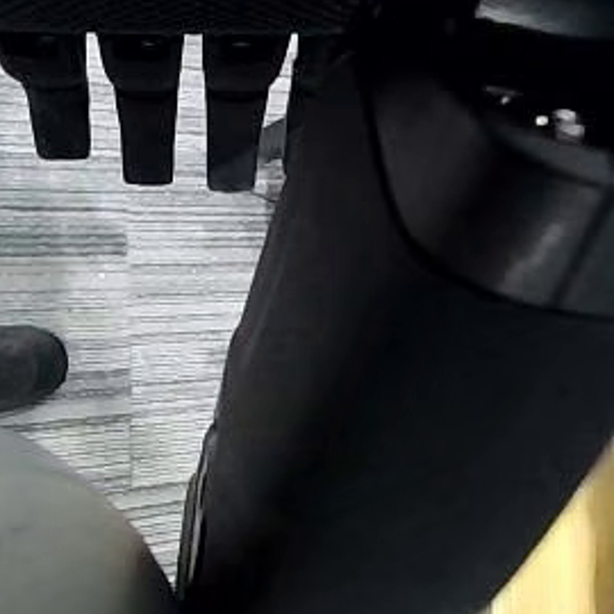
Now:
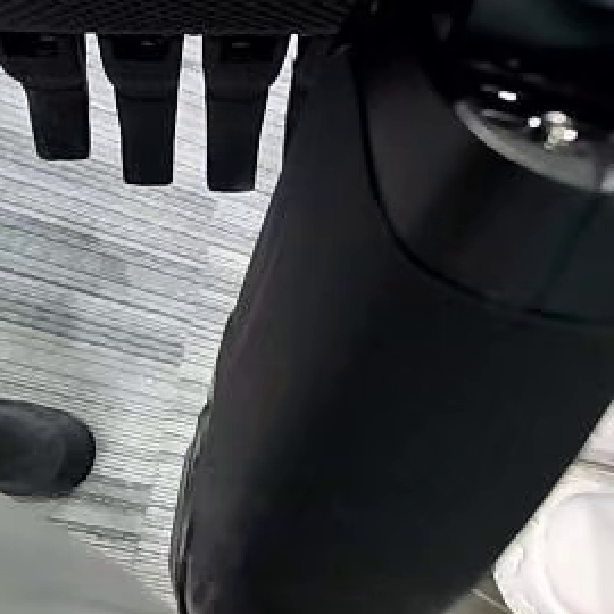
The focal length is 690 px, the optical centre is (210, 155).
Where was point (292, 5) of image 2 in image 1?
on the gripper
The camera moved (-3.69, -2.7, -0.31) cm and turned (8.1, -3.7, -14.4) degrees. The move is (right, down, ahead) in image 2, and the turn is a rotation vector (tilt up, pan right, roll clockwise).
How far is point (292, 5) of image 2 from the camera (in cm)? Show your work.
Match in image 1: it moves with the camera, so can't triangulate
Estimated depth: about 8.0 cm
